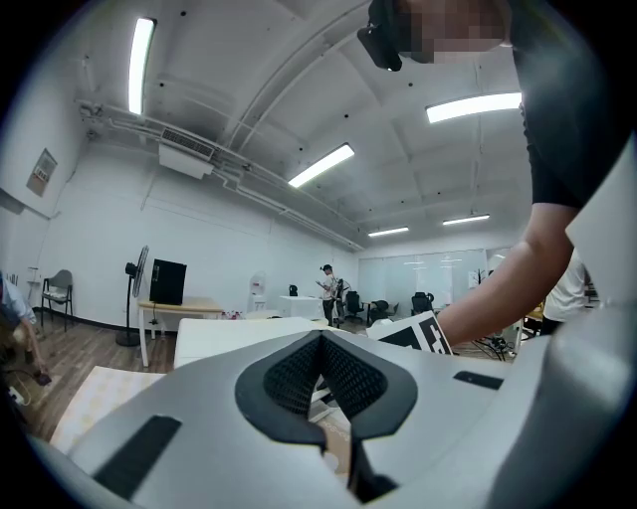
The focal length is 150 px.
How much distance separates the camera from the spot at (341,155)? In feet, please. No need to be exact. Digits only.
6

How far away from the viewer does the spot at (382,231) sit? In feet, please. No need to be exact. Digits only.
14

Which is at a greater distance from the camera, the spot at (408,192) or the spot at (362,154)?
spot at (408,192)

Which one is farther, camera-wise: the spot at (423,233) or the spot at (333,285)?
spot at (423,233)

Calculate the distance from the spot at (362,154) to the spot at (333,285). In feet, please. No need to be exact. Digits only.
9

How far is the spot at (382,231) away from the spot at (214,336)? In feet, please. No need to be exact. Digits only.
15

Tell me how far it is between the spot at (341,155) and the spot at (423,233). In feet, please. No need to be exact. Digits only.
13

